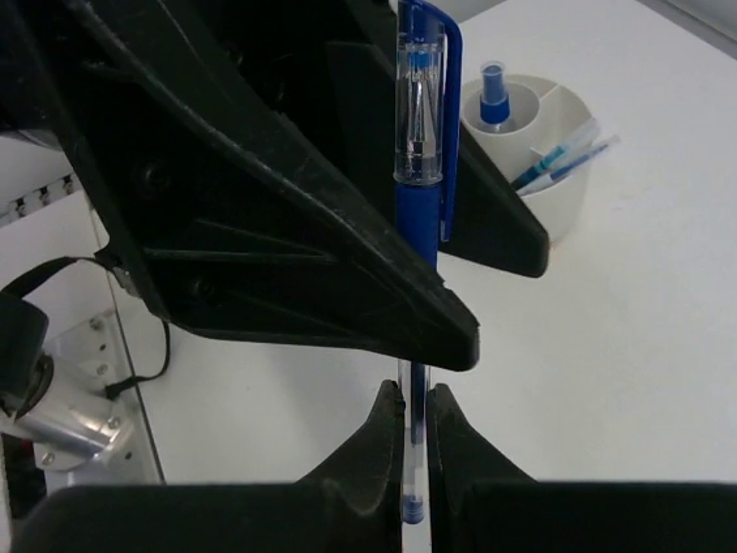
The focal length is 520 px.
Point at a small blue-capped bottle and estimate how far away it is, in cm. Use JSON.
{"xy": [497, 116], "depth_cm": 38.3}
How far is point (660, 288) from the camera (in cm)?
43.0
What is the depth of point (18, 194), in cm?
62.6
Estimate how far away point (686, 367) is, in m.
0.393
